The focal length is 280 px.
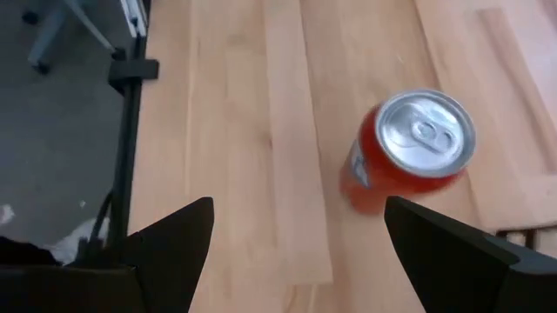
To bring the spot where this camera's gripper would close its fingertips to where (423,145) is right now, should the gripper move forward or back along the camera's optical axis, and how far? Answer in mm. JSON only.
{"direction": "forward", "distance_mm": 48}

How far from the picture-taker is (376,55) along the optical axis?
31.8 cm

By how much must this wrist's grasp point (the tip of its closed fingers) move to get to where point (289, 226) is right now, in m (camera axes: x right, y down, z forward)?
(0.002, 0.046, 0.157)

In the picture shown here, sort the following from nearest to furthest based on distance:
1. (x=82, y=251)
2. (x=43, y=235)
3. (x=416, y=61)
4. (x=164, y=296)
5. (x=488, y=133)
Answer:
(x=164, y=296)
(x=82, y=251)
(x=488, y=133)
(x=416, y=61)
(x=43, y=235)

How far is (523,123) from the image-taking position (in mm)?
278

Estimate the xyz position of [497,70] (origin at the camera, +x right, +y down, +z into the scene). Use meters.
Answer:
(0.238, -0.093, 0.300)

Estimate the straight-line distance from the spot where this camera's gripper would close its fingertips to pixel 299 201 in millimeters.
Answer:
166

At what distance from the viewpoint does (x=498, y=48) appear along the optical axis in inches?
12.14

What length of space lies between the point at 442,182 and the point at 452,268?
3.81 inches

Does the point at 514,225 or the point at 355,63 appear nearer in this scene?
the point at 514,225

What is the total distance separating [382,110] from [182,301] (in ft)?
0.464

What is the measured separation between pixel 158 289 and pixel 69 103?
5.192 ft

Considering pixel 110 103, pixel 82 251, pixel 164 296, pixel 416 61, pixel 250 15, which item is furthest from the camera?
pixel 110 103

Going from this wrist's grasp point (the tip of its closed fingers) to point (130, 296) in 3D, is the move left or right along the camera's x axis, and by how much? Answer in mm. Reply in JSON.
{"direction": "left", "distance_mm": 41}

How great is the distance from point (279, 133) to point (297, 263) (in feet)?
0.424

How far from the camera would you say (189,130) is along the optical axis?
1.011 ft

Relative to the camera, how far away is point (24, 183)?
1.196 meters

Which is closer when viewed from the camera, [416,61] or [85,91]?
[416,61]

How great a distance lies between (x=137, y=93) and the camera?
329 mm

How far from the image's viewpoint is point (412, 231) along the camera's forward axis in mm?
88

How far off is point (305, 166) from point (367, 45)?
0.163 meters

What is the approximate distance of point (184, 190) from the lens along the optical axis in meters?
0.286

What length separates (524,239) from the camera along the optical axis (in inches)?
8.55

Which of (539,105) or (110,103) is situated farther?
(110,103)

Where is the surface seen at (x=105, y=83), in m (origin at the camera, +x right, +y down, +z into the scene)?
(-0.804, -0.353, 1.322)

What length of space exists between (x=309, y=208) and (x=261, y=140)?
0.086 m

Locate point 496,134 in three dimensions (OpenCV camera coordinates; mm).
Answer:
(219, -23, 277)
